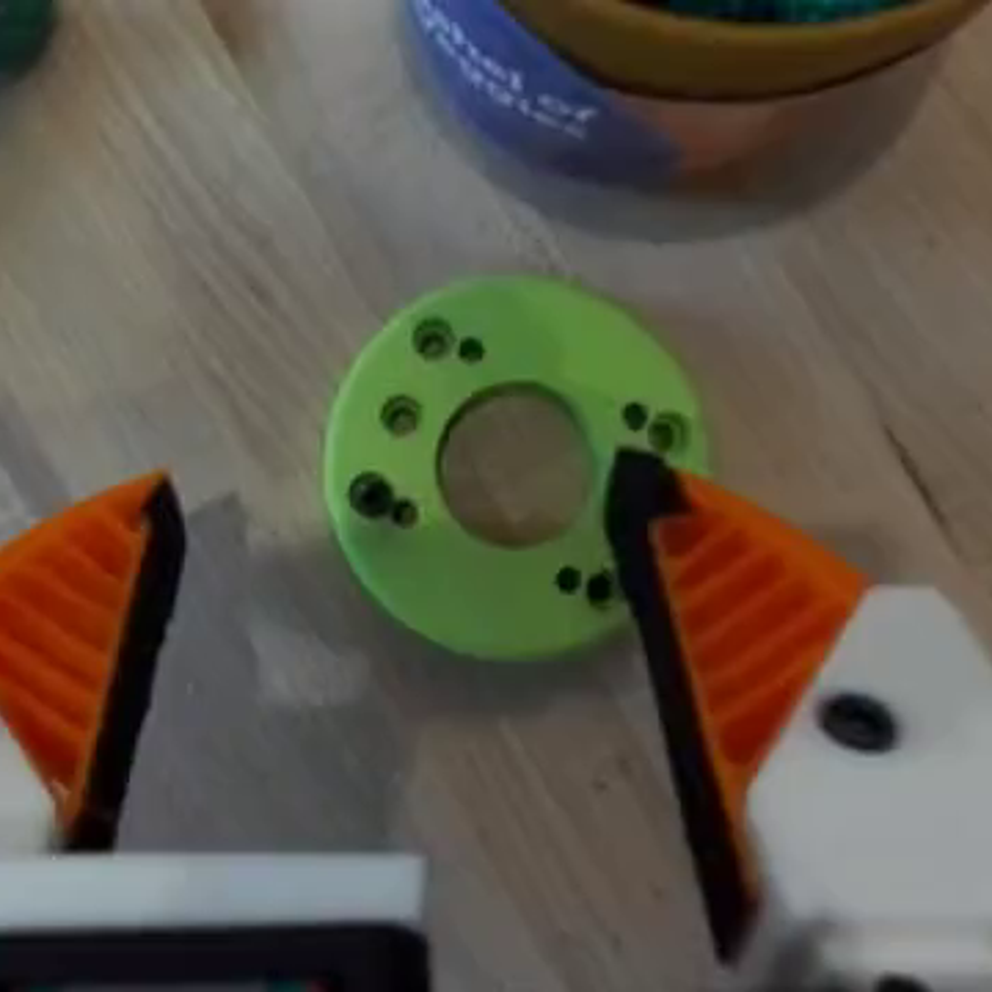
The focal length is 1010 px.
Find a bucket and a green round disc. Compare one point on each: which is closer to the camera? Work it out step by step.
Bucket: pixel (626, 95), depth ≈ 18.1 cm
Green round disc: pixel (500, 334), depth ≈ 23.2 cm
Compare the depths: 18.1 < 23.2
Answer: bucket
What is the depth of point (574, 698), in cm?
24.2
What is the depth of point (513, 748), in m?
0.24
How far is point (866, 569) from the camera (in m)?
0.25
